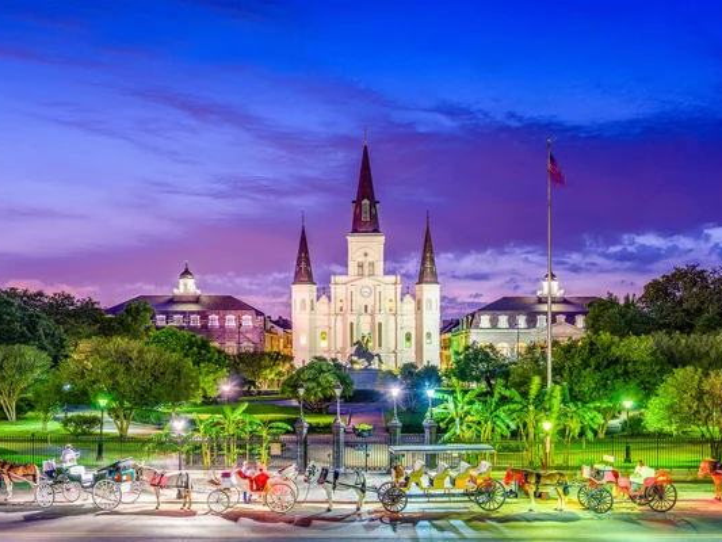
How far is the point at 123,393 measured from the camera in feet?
130

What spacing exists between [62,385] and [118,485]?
87.5ft

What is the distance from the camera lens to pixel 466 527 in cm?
1930

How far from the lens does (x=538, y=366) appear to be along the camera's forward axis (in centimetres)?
4949

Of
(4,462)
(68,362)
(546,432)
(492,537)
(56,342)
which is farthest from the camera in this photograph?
(56,342)

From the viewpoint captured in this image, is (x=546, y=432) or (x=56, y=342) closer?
(x=546, y=432)

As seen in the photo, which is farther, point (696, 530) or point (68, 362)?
point (68, 362)

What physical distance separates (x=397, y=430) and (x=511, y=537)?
30.6ft

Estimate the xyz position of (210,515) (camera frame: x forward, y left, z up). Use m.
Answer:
(20.84, 3.66, -5.95)

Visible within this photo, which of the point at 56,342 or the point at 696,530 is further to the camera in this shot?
the point at 56,342

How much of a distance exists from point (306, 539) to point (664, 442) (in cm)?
1818

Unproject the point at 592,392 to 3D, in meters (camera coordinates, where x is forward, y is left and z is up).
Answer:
(40.86, -11.09, -5.81)

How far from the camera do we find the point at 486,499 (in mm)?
21041

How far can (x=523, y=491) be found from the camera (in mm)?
23328

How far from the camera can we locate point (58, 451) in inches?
1309

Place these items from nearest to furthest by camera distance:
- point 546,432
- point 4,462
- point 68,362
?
1. point 4,462
2. point 546,432
3. point 68,362

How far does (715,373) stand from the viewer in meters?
31.6

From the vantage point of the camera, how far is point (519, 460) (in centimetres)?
3082

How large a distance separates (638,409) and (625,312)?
28.6m

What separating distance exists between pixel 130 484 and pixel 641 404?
29.5m

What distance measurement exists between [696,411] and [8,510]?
21.7m

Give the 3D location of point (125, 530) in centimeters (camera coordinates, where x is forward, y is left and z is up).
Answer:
(1887, 519, -571)

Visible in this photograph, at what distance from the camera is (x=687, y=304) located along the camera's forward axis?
73239mm
